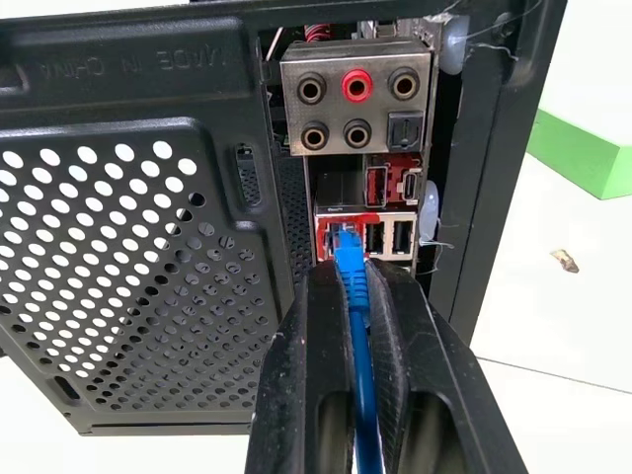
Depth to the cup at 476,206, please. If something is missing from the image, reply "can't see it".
can't see it
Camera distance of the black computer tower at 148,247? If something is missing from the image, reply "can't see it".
around 4.9 inches
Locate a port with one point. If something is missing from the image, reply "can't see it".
330,240
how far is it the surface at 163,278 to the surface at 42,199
around 1.7 inches
